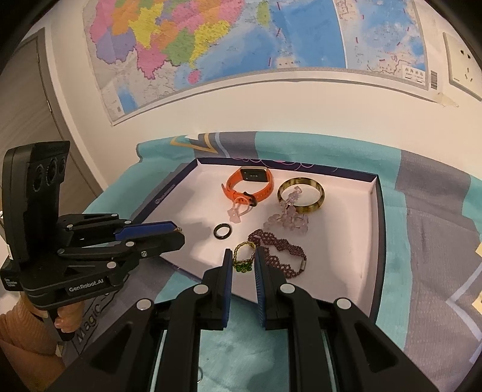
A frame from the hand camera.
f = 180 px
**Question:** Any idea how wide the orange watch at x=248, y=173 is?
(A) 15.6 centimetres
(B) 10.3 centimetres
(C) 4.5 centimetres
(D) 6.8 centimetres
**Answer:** (D) 6.8 centimetres

